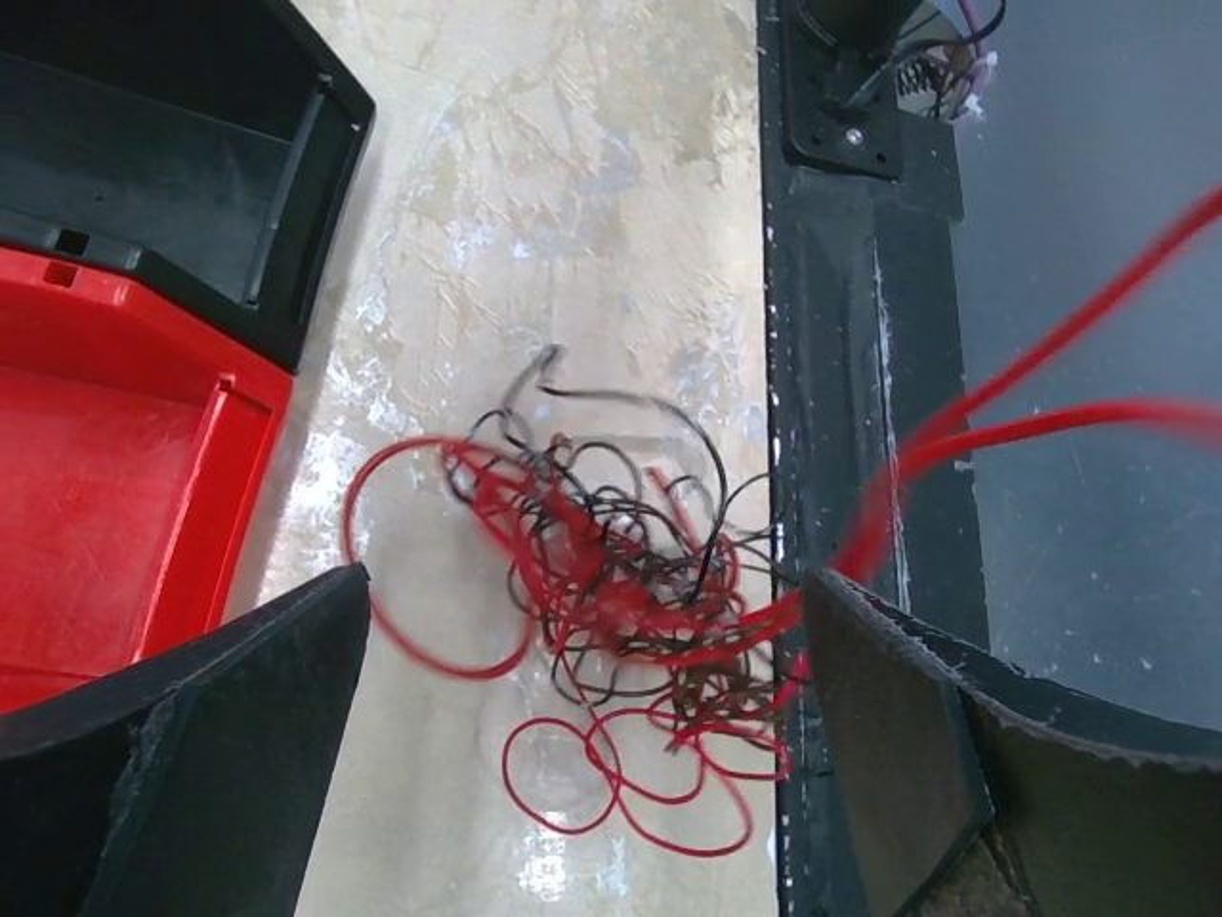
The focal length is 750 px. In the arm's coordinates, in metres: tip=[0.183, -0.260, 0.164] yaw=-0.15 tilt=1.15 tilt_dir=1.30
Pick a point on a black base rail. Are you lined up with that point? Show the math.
Black base rail: at (850, 402)
Going straight down, the gripper lands at: (490, 635)
Offset right in the picture ≈ 0.170 m
Offset up in the picture ≈ 0.116 m
Picture right, in the arm's axes = (cos(yaw), sin(yaw)) = (cos(-0.15), sin(-0.15)) = (0.989, -0.149)
Picture up, in the arm's axes = (-sin(yaw), cos(yaw)) = (0.149, 0.989)
Move = offset right × picture right + offset up × picture up = 0.170 × (0.989, -0.149) + 0.116 × (0.149, 0.989) = (0.185, 0.089) m
Goal = tip + move = (0.183, -0.260) + (0.185, 0.089) = (0.368, -0.171) m
Distance to move = √(0.185² + 0.089²) = 0.205 m
Lined up (within 0.02 m)? 0.205 ≥ 0.02, so no
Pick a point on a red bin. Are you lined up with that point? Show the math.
Red bin: at (115, 478)
Going straight down, the gripper lands at: (490, 635)
Offset right in the picture ≈ -0.135 m
Offset up in the picture ≈ 0.050 m
Picture right, in the arm's axes = (cos(yaw), sin(yaw)) = (cos(-0.15), sin(-0.15)) = (0.989, -0.149)
Picture up, in the arm's axes = (-sin(yaw), cos(yaw)) = (0.149, 0.989)
Move = offset right × picture right + offset up × picture up = -0.135 × (0.989, -0.149) + 0.050 × (0.149, 0.989) = (-0.126, 0.070) m
Goal = tip + move = (0.183, -0.260) + (-0.126, 0.070) = (0.057, -0.190) m
Distance to move = √((-0.126)² + 0.070²) = 0.144 m
Lined up (within 0.02 m)? 0.144 ≥ 0.02, so no
